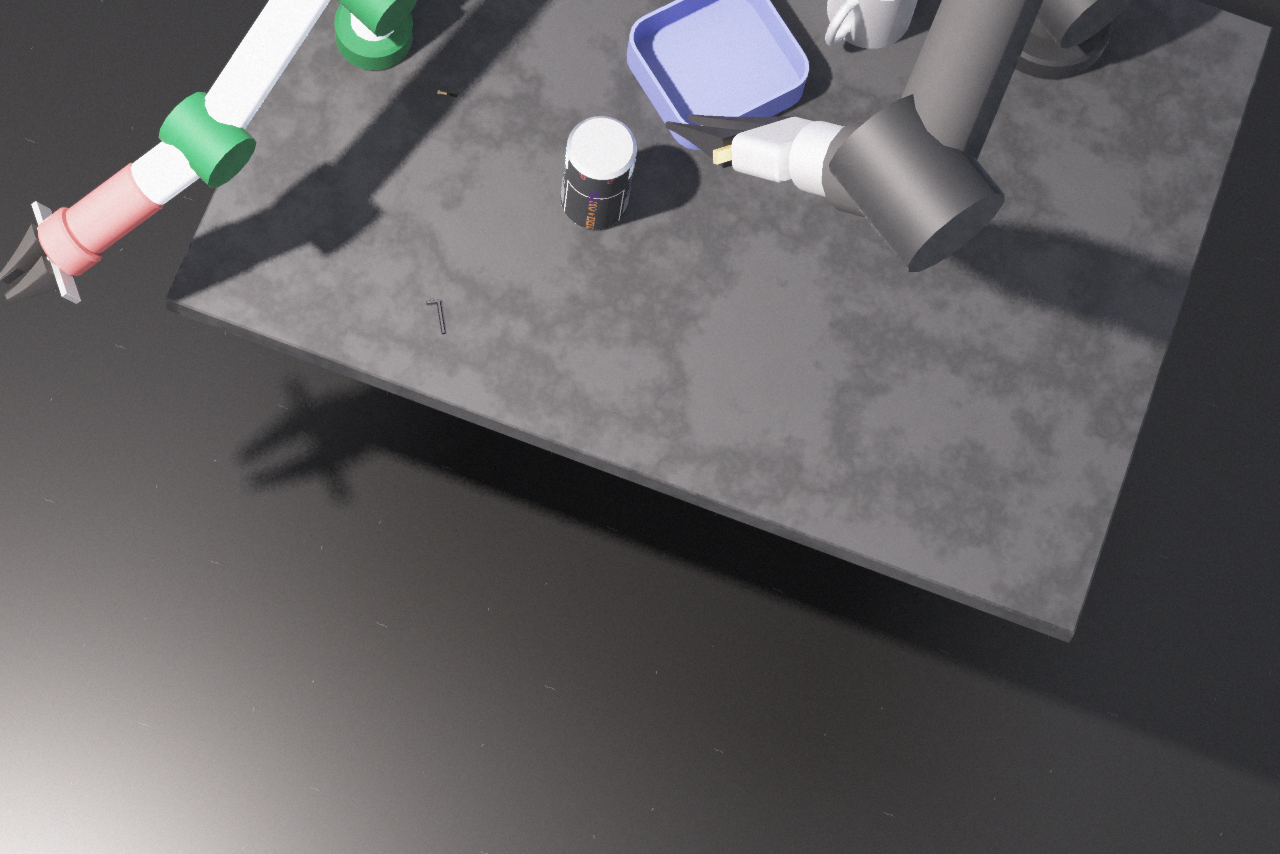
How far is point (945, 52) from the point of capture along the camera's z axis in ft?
8.290

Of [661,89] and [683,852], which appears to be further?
[683,852]

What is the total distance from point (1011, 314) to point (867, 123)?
602 millimetres

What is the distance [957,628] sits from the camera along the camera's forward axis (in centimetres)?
360.7

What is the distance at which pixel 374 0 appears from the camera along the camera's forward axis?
3.012 m

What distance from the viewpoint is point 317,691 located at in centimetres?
352.6

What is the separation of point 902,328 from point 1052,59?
0.319 meters

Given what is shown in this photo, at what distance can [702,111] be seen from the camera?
10.249 feet

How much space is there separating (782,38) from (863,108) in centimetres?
10.6

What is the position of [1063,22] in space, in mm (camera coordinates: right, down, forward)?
(408, -390, 3055)

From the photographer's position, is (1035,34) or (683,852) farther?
(683,852)

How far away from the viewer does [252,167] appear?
307.0 cm

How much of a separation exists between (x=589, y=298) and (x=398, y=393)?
0.205 m

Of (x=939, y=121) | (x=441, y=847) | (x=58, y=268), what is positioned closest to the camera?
(x=939, y=121)

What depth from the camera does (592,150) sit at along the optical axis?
9.739 ft

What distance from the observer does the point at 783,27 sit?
311.9cm

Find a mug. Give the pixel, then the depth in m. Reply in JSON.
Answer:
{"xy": [868, 21], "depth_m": 3.115}

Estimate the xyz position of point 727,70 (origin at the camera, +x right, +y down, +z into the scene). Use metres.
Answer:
(0.087, -0.353, 3.142)
